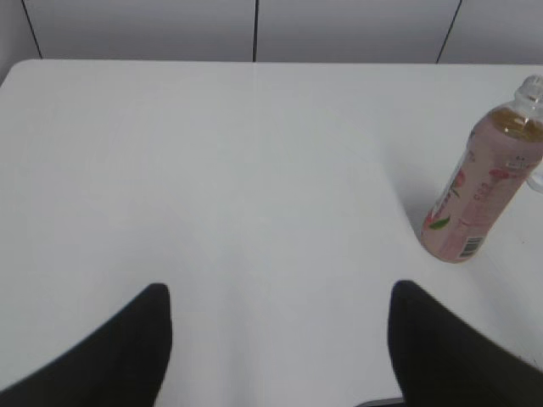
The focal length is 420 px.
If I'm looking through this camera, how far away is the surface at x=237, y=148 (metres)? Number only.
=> 0.55
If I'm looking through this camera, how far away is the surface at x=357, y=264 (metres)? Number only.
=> 0.44
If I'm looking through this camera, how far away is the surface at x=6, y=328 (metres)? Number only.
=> 0.36
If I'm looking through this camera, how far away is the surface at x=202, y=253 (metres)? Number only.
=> 0.43
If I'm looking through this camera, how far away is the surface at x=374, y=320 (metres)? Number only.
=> 0.40
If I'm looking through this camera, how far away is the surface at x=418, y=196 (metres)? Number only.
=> 0.52
